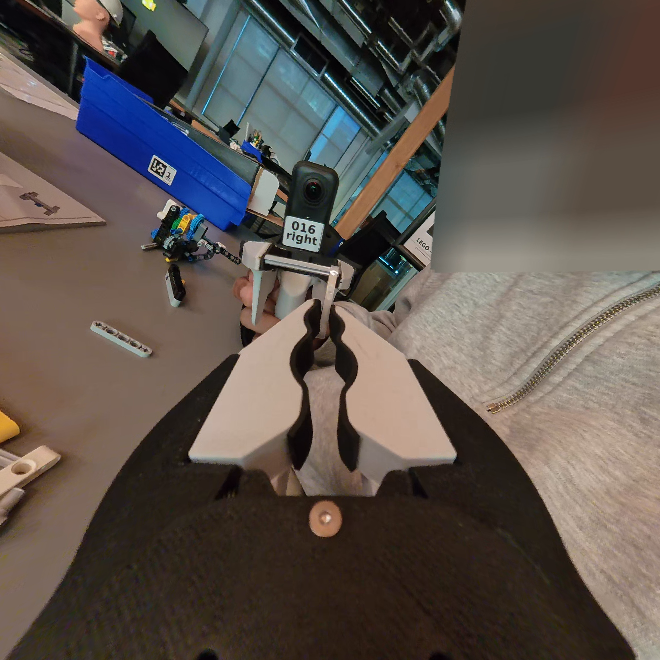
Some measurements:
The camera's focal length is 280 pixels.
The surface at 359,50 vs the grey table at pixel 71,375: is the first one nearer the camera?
no
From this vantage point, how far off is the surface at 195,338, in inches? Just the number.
9.6
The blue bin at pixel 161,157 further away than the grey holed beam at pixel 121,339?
yes
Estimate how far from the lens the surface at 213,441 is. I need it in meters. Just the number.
0.068
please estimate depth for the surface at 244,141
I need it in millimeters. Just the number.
2300
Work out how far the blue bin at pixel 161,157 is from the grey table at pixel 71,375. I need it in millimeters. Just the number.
477
